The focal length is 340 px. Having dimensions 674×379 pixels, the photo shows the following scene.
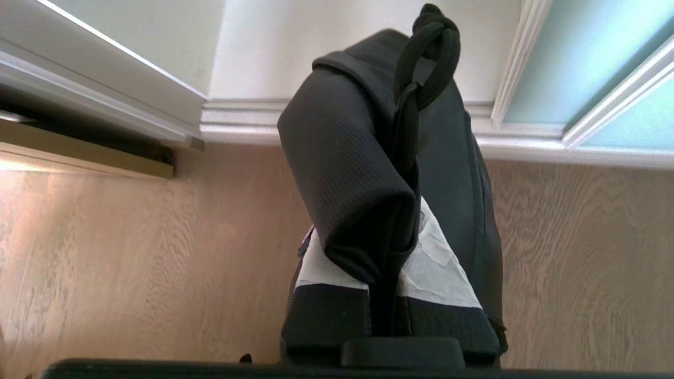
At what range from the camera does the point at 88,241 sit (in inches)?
44.32

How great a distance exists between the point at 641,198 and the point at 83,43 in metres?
1.201

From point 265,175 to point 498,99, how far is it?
0.623 m

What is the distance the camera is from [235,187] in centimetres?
99.0

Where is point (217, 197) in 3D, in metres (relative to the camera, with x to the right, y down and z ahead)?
(-0.362, 0.018, 1.003)

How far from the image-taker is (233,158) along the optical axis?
1006 mm

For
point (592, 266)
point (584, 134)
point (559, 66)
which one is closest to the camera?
point (559, 66)

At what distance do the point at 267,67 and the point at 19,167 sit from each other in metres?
0.935

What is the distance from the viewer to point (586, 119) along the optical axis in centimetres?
58.5

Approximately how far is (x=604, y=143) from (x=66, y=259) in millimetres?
1565

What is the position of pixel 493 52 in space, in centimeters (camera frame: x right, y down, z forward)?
(34.9, -31.7, 76.5)

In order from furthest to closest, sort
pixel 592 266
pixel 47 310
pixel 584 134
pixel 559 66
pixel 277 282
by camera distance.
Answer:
pixel 47 310
pixel 277 282
pixel 592 266
pixel 584 134
pixel 559 66

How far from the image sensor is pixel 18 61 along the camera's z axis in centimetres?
56.7

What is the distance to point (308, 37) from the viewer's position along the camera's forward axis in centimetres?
89.8

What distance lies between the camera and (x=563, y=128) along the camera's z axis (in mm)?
703

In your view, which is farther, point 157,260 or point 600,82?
point 157,260

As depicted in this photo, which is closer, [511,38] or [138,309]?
[511,38]

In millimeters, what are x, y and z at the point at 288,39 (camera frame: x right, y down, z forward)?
(-138, -411, 913)

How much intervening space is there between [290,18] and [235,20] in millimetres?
173

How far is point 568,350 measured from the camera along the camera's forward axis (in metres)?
0.717

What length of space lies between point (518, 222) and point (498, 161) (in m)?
0.151

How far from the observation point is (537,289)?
75.3 centimetres

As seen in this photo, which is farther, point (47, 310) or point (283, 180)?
point (47, 310)
